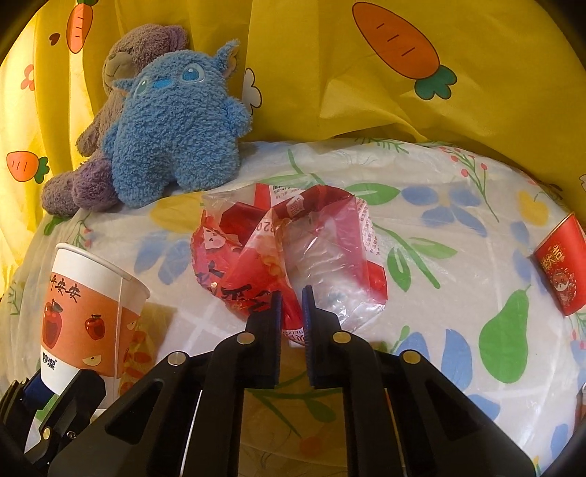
Depth to the surface at column 179, row 124, please. Reply in plain English. Around 19.5cm.
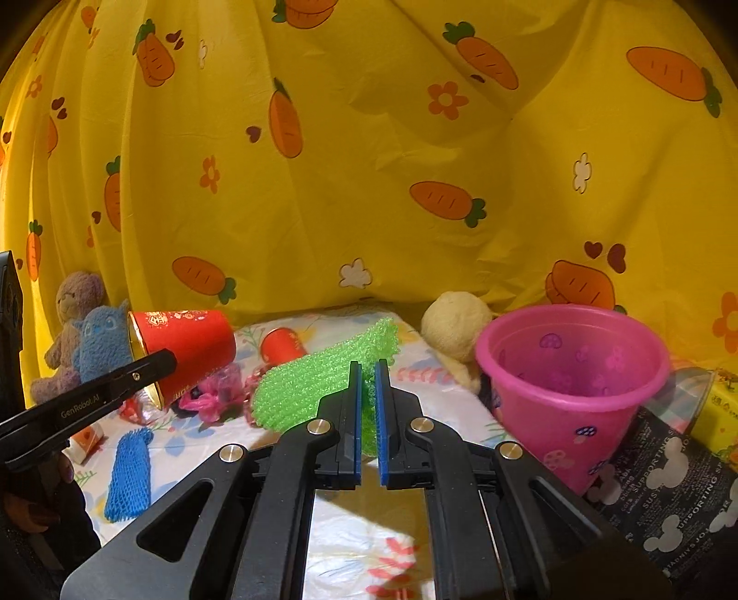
Depth to the table near column 461, row 392, please. Reply in plain English. Around 33.2cm.
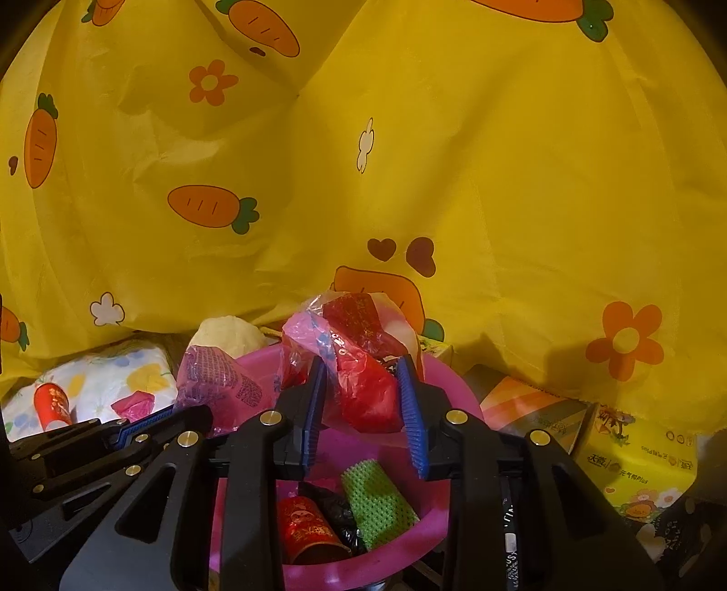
Depth to the red paper cup near column 309, row 527, please. Reply in plain English. Around 19.4cm.
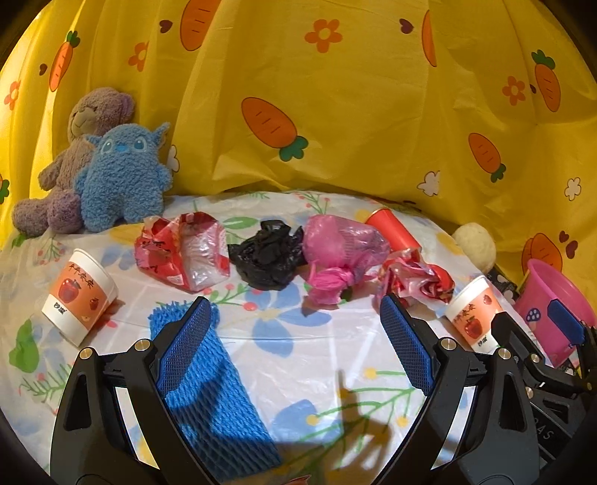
Depth to the surface at column 204, row 186, please. Reply in plain English. Around 40.1cm.
